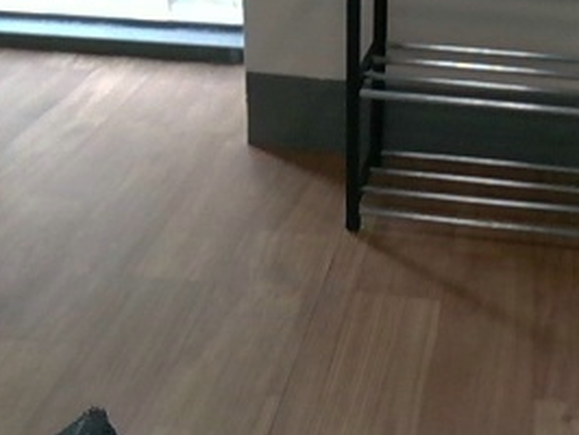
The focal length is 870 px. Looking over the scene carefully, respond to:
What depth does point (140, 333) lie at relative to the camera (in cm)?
95.7

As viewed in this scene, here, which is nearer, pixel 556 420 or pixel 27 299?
pixel 556 420

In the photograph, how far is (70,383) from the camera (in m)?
0.89

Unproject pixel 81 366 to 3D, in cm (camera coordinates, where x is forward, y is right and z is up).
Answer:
(91.3, -21.1, -15.4)

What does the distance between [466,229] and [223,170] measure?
38.3cm

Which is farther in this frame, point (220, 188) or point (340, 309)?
point (220, 188)

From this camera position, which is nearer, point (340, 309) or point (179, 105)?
point (340, 309)

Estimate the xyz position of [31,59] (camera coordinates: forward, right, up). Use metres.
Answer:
(1.779, -0.500, 0.307)

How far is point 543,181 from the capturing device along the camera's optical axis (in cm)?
123.6

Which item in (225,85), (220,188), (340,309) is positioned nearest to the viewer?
(340,309)

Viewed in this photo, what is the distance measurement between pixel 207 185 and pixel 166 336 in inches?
14.15

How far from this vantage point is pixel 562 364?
86.8 cm

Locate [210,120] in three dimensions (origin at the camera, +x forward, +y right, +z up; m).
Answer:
(1.468, -0.127, 0.159)

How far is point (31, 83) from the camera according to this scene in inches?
65.27

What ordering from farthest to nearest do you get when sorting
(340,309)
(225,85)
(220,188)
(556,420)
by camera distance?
(225,85)
(220,188)
(340,309)
(556,420)

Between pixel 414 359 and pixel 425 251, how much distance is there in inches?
8.74

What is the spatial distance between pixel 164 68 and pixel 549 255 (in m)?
0.91

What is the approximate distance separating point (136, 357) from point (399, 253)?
1.152 ft

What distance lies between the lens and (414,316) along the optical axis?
37.65 inches

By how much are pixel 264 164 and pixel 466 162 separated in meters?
0.30

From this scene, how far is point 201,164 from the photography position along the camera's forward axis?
52.35 inches

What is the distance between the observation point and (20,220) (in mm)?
1205

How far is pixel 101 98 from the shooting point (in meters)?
1.58
